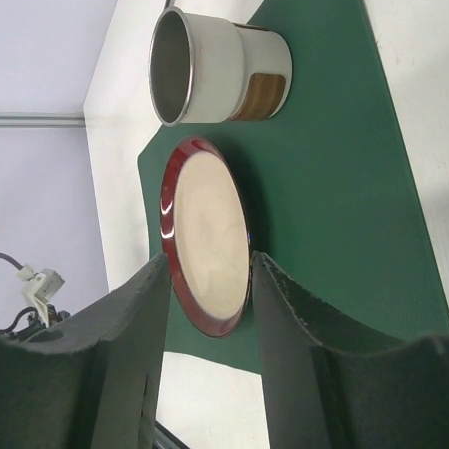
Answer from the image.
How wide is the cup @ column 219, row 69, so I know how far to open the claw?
roughly 6.6 centimetres
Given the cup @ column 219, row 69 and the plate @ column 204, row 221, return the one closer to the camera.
The cup is nearer.
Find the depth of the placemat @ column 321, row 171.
Approximately 26.1 centimetres.
